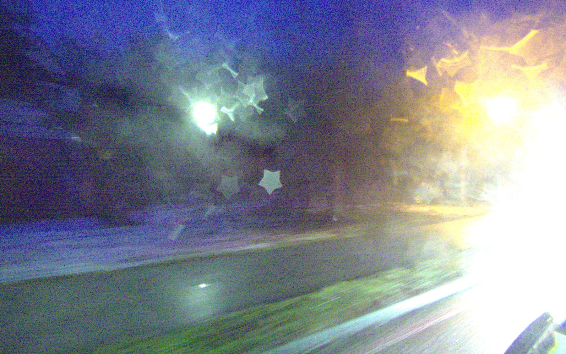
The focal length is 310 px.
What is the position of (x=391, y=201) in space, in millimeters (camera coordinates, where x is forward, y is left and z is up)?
(17512, -6114, -1353)

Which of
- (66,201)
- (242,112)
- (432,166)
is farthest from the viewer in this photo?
(242,112)

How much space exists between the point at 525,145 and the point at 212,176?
90.7ft

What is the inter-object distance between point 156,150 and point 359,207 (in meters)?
13.0

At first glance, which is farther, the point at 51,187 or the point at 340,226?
the point at 51,187

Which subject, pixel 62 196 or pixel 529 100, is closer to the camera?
pixel 62 196

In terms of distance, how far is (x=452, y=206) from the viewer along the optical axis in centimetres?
1548

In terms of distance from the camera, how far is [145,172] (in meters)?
17.9

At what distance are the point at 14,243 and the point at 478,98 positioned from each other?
2059 centimetres

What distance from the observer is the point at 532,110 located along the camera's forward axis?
18210 mm

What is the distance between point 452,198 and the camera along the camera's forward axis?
21.0 meters

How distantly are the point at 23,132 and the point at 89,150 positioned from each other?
544cm

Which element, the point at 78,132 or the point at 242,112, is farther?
the point at 242,112

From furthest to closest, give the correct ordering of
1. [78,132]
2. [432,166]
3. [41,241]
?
[432,166], [78,132], [41,241]

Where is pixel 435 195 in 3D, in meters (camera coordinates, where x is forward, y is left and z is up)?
(20.73, -10.12, -1.18)

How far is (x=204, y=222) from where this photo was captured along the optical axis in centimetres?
1125

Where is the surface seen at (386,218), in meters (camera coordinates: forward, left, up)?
(11.67, -3.86, -1.49)

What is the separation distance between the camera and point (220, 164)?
18266 mm

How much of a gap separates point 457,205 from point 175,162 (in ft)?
52.8

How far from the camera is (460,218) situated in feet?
37.0

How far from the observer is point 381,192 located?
18724mm

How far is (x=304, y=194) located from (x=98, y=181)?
1066 cm

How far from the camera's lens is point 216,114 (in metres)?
46.5
